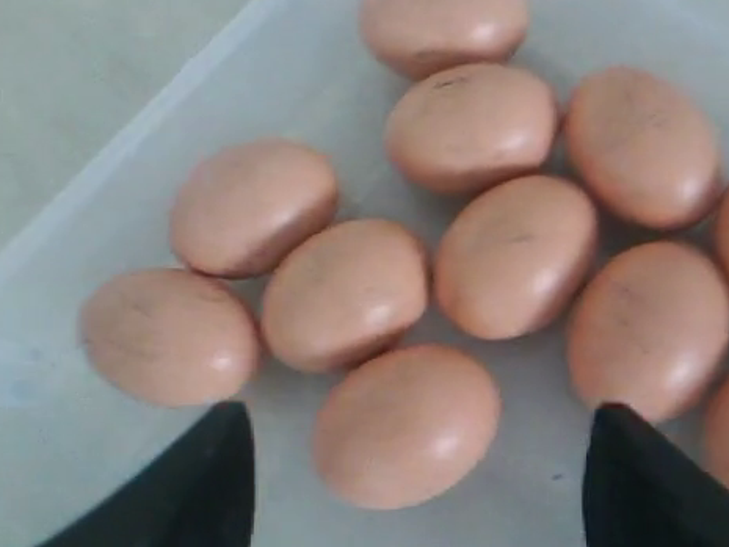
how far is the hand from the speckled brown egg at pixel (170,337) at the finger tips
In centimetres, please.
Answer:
about 13 cm
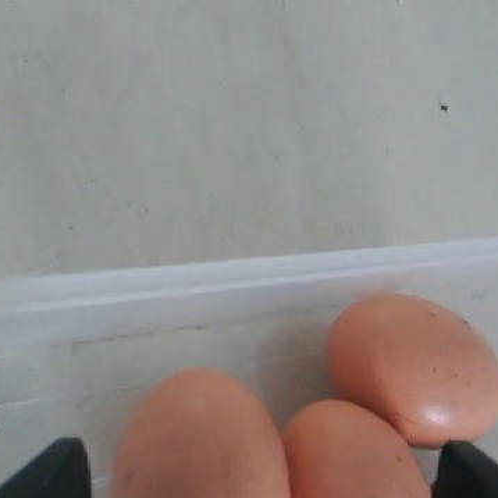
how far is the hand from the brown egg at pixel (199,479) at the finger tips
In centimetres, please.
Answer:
about 3 cm
